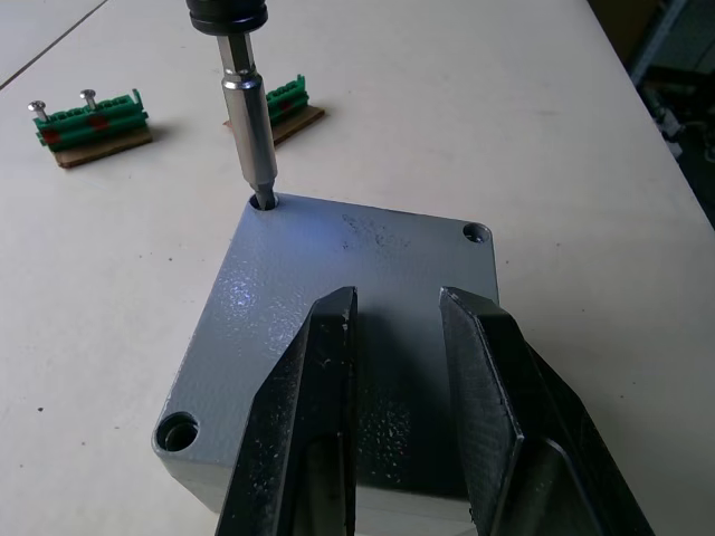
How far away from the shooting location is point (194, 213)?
19.6 centimetres

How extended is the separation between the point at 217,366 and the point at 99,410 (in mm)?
73

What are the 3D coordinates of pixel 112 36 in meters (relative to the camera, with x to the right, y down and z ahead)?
(-0.161, -0.151, 0.283)

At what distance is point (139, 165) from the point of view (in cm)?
21.1

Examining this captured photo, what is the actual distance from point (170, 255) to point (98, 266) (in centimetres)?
2.7

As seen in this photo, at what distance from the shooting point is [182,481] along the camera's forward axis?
9.6 cm

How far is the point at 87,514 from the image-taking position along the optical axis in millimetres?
122

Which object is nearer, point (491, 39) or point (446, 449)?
point (446, 449)

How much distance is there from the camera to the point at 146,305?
165 mm

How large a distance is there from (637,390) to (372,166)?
0.153 metres

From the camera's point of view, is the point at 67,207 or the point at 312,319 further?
the point at 67,207

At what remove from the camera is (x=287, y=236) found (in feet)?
0.390

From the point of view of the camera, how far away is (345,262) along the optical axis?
11.4cm

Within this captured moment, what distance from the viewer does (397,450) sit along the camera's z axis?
0.083 m

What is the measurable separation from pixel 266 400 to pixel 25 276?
15.4 cm

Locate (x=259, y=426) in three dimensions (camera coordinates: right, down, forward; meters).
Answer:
(-0.014, 0.023, 0.062)

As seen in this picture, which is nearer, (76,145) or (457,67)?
(76,145)
